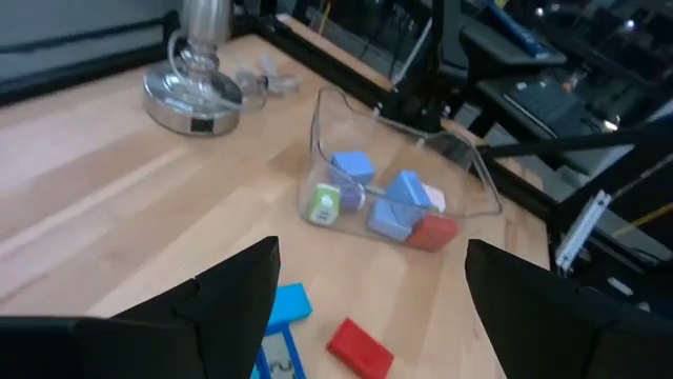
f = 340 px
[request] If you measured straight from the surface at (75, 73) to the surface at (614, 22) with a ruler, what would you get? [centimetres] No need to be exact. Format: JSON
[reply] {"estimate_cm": 382}
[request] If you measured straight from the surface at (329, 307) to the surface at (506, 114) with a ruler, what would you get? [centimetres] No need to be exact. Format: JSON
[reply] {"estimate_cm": 74}
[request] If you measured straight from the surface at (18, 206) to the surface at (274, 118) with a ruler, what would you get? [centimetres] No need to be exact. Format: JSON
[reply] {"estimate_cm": 33}
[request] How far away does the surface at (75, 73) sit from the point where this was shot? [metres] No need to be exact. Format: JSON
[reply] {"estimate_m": 0.42}
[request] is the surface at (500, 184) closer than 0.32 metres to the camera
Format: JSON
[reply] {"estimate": false}
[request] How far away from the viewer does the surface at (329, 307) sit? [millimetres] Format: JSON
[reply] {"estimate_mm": 365}
